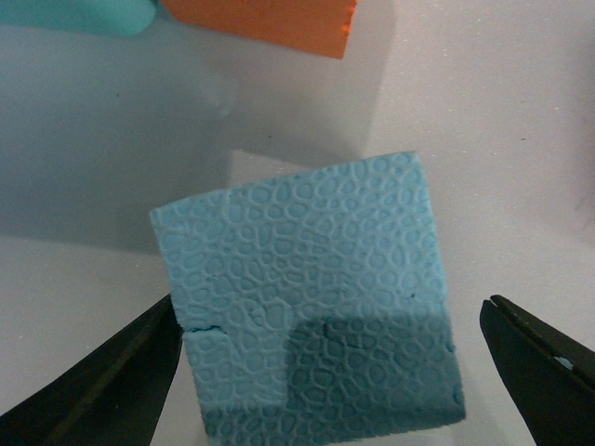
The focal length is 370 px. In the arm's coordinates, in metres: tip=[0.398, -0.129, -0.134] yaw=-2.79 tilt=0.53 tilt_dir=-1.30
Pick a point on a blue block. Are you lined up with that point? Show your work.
Blue block: pixel (302, 298)
Going straight down, the gripper lands at: (329, 306)
Gap right in the image ≈ -0.009 m
Gap up in the image ≈ 0.007 m
Image right, in the arm's axes = (cos(yaw), sin(yaw)) = (cos(-2.79), sin(-2.79)) = (-0.939, -0.344)
Image up, in the arm's axes = (-sin(yaw), cos(yaw)) = (0.344, -0.939)
Move = gap right × image right + gap up × image up = -0.009 × (-0.939, -0.344) + 0.007 × (0.344, -0.939) = (0.011, -0.003) m
Target = tip + move = (0.398, -0.129) + (0.011, -0.003) = (0.409, -0.132) m
Length of the move = √(0.011² + (-0.003)²) = 0.011 m
Lined up (within 0.02 m)? 0.011 < 0.02, so yes
